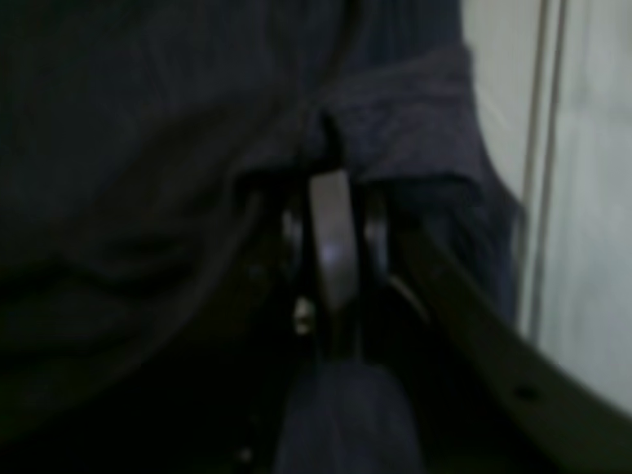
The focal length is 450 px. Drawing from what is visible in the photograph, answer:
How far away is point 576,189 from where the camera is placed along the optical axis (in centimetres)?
17.9

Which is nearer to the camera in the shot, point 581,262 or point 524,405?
point 524,405

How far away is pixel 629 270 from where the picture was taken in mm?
175

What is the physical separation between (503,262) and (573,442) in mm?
138

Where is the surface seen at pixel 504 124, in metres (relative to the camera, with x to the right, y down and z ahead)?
(0.079, -0.047, 0.182)

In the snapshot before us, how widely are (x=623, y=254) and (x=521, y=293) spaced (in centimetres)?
4.5

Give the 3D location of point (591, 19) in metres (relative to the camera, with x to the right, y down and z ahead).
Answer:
(0.116, -0.091, 0.179)

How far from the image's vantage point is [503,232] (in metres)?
0.177

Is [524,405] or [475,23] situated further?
[475,23]

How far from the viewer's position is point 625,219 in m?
0.176

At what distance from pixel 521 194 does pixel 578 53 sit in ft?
0.210

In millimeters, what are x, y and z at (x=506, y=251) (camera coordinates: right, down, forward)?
(78, 6, 178)

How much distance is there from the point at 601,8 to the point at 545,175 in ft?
0.244

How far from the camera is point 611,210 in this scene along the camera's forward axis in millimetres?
177

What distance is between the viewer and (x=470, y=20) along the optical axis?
0.603ft

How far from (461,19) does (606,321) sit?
0.139 metres

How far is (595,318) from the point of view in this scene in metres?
0.176

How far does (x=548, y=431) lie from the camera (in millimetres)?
50

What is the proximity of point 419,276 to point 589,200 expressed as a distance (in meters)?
0.137

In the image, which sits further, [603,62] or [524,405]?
[603,62]

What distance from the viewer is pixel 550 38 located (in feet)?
0.592
